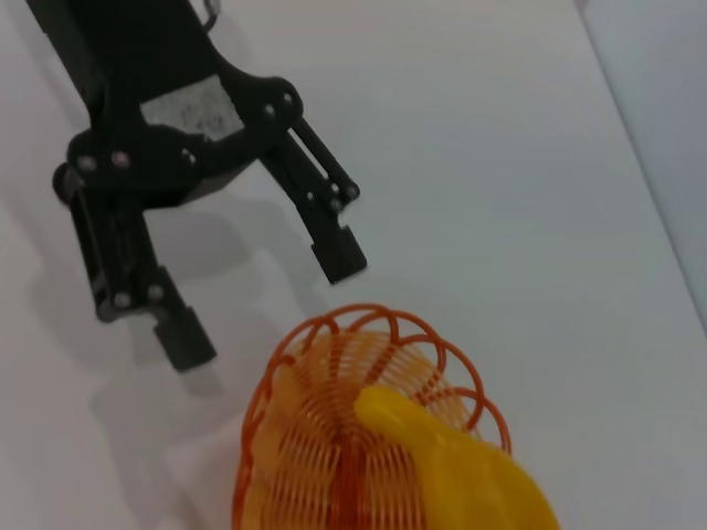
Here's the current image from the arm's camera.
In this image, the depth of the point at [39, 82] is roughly 32.7 cm.
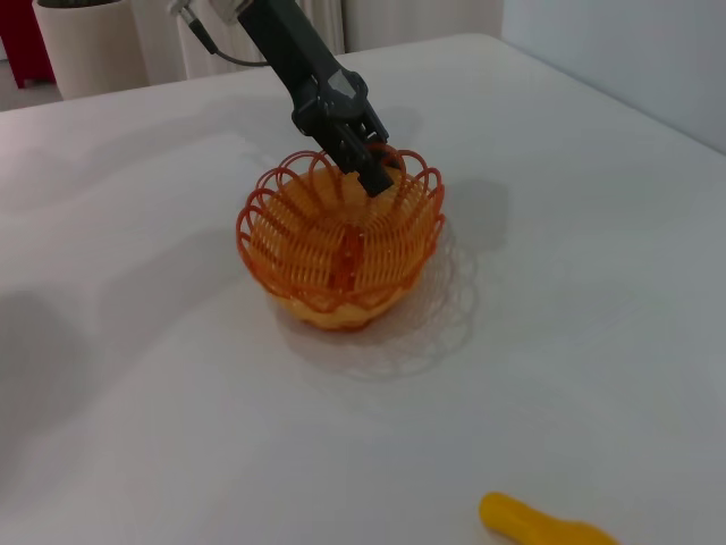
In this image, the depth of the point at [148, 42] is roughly 130.7 cm.
